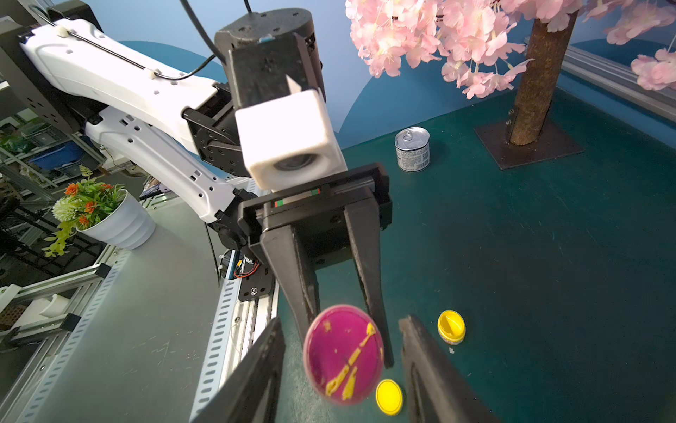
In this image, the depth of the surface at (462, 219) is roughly 43.5 centimetres.
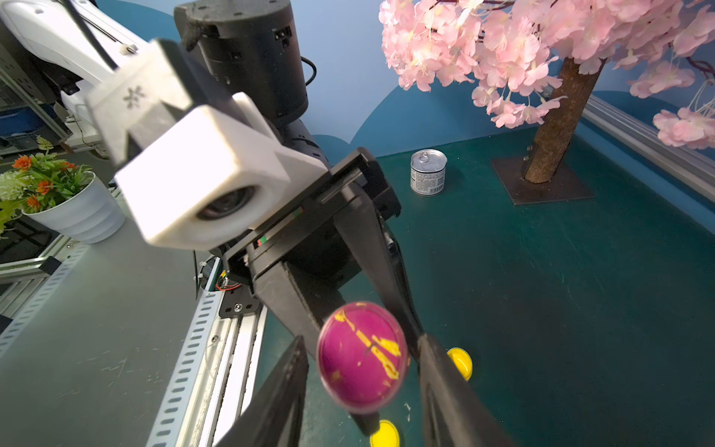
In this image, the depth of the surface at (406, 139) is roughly 66.9 centimetres.
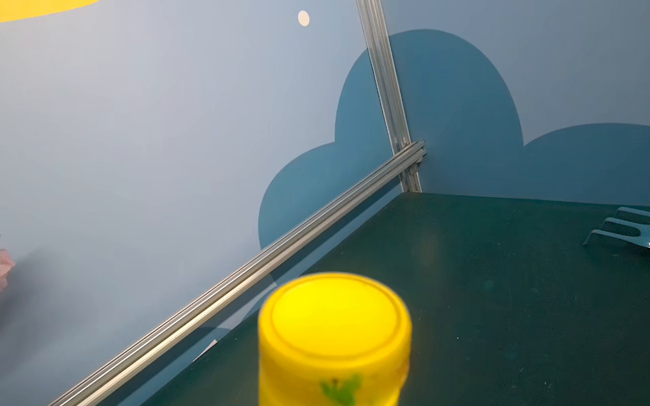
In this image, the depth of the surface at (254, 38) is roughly 55.4 centimetres.
